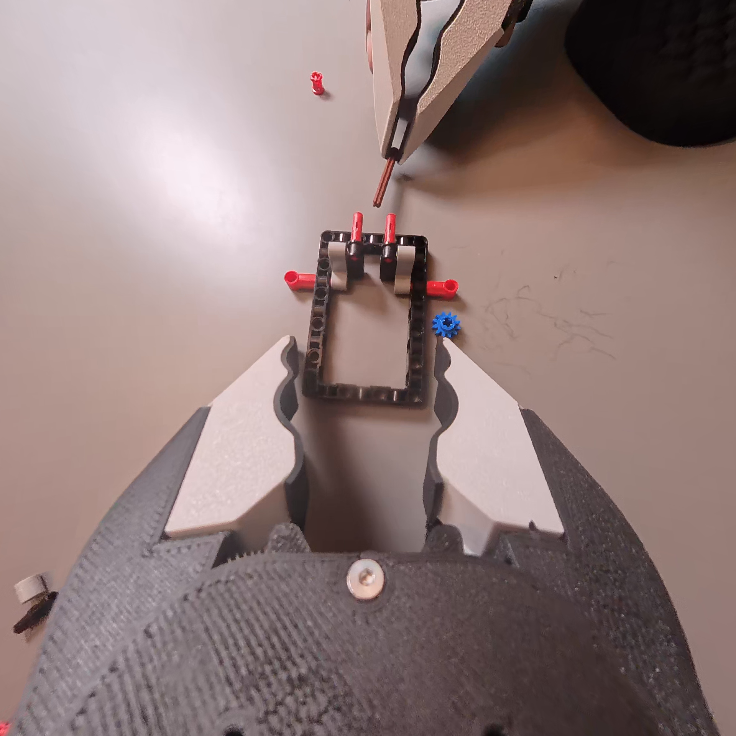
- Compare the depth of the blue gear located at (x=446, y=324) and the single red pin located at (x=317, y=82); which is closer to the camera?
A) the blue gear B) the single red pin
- A)
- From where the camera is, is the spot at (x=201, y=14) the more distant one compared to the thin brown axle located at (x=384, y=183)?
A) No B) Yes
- B)
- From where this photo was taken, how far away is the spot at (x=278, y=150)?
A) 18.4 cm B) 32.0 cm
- A)
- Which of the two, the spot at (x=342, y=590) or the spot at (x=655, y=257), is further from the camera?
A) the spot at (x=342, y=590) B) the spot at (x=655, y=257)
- B)
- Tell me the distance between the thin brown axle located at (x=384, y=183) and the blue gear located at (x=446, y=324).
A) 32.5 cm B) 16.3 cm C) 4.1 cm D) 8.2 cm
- D)
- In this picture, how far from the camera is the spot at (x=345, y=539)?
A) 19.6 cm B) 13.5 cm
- B)
